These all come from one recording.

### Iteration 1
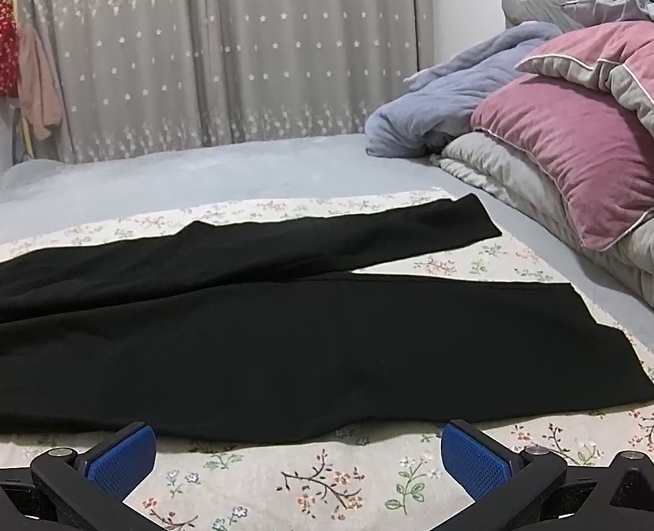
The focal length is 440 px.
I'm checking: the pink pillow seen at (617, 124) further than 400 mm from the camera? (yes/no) Yes
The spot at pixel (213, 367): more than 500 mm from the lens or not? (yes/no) No
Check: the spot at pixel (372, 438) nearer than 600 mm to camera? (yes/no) Yes
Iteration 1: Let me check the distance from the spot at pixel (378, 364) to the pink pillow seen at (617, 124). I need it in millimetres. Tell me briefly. Estimated: 465 mm.
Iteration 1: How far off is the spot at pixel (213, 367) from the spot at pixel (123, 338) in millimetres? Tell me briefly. Roughly 117 mm.

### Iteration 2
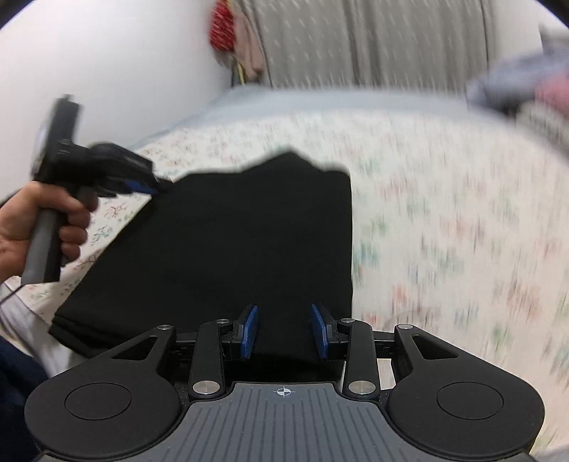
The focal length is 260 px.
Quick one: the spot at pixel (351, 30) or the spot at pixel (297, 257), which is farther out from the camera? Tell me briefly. Probably the spot at pixel (351, 30).
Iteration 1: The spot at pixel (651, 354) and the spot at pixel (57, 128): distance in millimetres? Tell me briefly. Around 2757 mm.
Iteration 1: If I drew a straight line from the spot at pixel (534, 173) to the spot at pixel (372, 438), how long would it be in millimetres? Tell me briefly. Roughly 566 mm.
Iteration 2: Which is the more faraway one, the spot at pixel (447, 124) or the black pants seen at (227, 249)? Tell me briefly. The spot at pixel (447, 124) is more distant.
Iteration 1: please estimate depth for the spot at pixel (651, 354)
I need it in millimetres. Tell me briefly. About 348 mm from the camera.
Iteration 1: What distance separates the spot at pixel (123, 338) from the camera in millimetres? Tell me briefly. It's roughly 402 mm from the lens.
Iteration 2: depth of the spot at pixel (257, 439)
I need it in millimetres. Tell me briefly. The depth is 41 mm.
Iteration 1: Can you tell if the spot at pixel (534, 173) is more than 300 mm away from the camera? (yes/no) Yes
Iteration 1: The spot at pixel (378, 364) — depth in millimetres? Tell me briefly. 356 mm.
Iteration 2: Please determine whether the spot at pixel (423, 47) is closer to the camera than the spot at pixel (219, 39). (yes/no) Yes
